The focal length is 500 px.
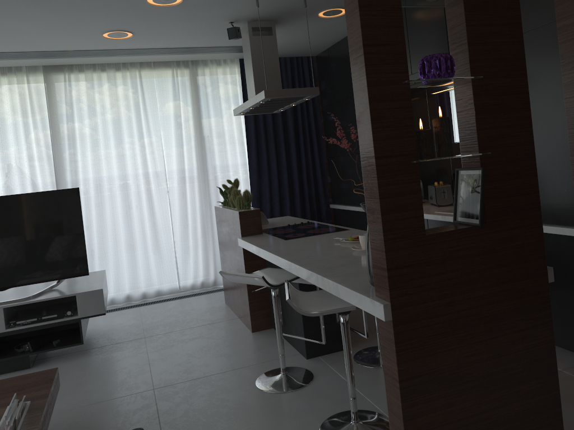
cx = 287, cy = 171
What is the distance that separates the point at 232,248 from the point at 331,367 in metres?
1.50

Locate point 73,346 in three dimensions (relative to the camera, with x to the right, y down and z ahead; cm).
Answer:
(-159, 131, 369)

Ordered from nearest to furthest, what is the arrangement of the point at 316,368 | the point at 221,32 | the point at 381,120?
the point at 381,120
the point at 316,368
the point at 221,32

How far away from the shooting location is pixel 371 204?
1.82 metres

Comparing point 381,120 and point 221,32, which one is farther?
point 221,32

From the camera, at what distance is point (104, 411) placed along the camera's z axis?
112 inches

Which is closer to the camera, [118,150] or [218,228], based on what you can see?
[218,228]

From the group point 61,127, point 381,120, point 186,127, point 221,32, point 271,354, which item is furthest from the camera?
point 186,127

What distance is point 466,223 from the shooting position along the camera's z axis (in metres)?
1.94

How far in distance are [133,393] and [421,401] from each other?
77.2 inches

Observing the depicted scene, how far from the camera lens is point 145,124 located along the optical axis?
17.6 ft

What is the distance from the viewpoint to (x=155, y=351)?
12.2 ft

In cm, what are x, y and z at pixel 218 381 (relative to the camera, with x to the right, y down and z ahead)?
(-43, 131, 307)

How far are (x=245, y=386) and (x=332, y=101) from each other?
11.4 ft

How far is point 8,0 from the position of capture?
323 centimetres

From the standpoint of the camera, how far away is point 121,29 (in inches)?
161

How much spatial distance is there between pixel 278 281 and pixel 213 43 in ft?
9.34

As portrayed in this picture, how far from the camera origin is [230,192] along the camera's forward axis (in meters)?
4.35

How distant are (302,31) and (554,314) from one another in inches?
126

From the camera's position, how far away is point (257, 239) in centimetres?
369

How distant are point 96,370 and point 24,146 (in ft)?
8.67

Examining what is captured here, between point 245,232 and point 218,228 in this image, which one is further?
point 218,228

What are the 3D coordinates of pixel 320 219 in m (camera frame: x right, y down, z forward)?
(0.41, 0.59, 6.01)
